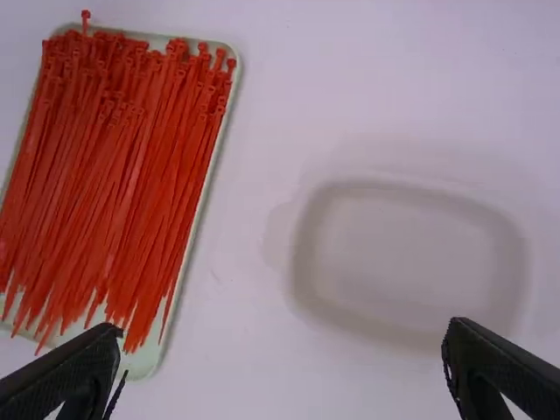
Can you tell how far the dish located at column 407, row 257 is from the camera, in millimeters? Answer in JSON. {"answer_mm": 316}
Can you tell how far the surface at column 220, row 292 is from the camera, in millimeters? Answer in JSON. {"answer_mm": 353}
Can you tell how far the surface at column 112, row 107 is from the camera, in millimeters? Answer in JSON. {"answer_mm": 394}
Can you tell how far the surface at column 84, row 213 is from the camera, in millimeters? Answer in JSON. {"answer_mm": 389}
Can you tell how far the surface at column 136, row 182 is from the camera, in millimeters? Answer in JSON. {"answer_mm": 376}
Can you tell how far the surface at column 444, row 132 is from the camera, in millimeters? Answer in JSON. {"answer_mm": 324}
